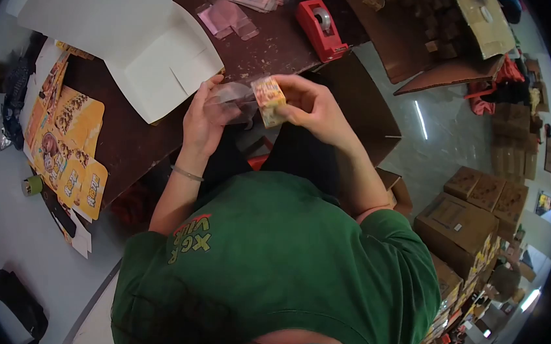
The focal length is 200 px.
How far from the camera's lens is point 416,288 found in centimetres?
15.8

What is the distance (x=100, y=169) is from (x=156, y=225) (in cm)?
27.5

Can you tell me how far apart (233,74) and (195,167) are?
22.8cm

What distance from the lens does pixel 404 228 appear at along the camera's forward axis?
0.872 ft

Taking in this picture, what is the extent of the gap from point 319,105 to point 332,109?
2.1 centimetres

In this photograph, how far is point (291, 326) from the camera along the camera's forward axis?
143 mm

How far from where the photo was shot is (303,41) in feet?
1.34

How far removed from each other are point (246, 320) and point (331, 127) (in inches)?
9.91

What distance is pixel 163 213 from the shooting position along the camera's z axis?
0.33 meters

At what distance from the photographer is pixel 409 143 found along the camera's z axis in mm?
1104

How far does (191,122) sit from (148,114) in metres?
0.17

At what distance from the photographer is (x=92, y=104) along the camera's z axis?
0.34 m

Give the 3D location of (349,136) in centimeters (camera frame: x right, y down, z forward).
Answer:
(11.2, -5.2, 28.3)

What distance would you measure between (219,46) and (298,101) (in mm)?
257

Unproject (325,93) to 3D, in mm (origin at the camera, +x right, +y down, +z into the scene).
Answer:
(72, -109, 258)

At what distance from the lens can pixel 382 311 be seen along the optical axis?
14.8 centimetres

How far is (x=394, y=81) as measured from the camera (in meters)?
0.44

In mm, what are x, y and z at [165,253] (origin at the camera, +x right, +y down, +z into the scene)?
(-148, 114, 228)
